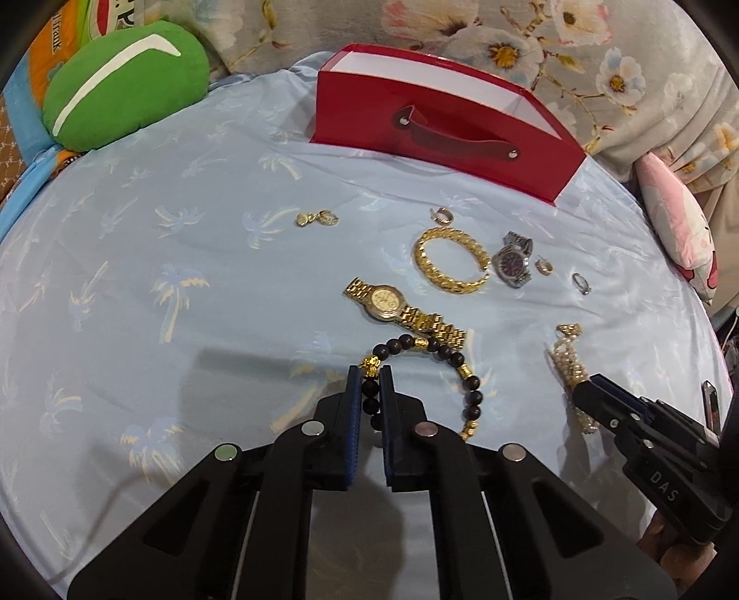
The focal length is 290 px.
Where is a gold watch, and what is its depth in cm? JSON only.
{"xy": [383, 303], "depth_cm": 16.1}
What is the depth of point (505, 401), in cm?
14.0
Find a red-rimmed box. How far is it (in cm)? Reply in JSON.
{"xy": [404, 103], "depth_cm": 23.7}
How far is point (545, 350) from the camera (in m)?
0.17
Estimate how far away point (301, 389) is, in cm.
12.8
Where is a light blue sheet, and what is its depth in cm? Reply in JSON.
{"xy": [170, 315], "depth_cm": 13.5}
